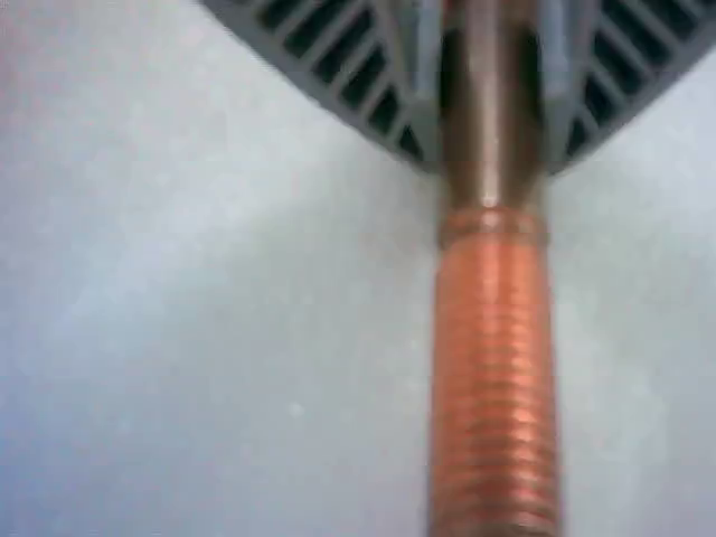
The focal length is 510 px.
Q: Estimate the camera's range to point (x=385, y=81). Tell me briefly.
A: Looks like 2.9 inches.
Q: Please tell me the depth of point (x=412, y=76) as seen from the camera. Answer in a sentence.
A: It's about 2.8 inches away.
Q: Can you tell how far point (x=448, y=73) is from the camera? Answer in a sentence.
A: It's roughly 3.3 inches from the lens.
Q: At what distance from the camera does point (x=515, y=152) appear? Tell me briefly.
A: Around 3.2 inches.
